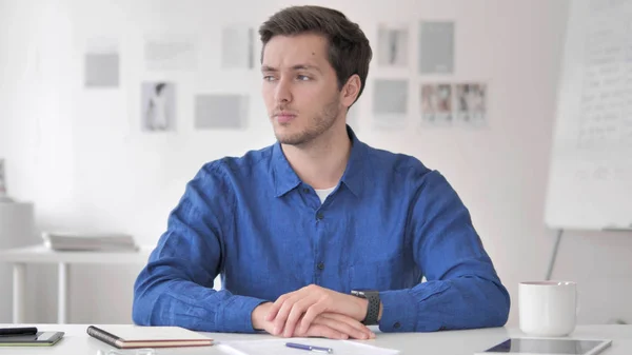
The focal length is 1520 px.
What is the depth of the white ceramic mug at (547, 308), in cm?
264.8
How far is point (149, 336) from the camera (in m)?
2.54
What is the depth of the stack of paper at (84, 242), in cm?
445.4
